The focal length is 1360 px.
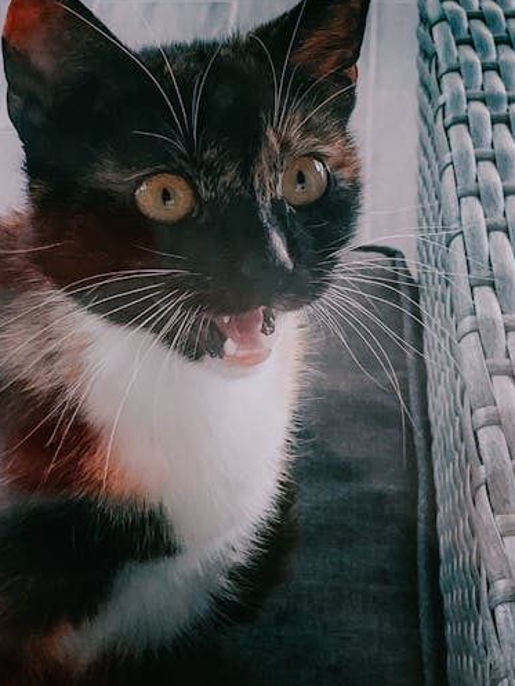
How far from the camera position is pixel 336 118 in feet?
2.64

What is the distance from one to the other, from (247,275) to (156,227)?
0.06m

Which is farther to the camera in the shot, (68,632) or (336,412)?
(336,412)

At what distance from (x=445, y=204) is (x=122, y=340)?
381 mm

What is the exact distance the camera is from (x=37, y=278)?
2.51 feet

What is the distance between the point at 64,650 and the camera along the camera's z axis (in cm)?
75

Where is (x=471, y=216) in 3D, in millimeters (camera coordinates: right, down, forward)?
(163, -97, 1044)

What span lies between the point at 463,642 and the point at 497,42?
0.56 metres

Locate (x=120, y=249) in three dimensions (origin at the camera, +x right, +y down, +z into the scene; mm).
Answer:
(-74, -51, 735)

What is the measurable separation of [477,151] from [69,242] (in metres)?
0.45

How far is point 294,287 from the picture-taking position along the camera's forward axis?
0.78 meters

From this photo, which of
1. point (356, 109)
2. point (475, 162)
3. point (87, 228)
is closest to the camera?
point (87, 228)

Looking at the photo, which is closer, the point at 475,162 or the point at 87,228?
the point at 87,228

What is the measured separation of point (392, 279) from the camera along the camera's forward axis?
98 centimetres

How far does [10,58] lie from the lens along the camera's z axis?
0.69m

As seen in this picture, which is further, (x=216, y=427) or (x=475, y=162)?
(x=475, y=162)

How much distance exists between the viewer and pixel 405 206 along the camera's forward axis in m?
1.02

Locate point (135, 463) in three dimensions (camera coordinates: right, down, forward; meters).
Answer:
(-0.07, 0.07, 0.78)

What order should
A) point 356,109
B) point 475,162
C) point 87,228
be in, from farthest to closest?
1. point 475,162
2. point 356,109
3. point 87,228

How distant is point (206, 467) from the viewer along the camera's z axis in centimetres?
81

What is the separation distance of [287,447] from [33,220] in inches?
9.5

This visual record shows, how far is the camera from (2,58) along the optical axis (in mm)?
737

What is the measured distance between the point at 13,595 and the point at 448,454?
36cm
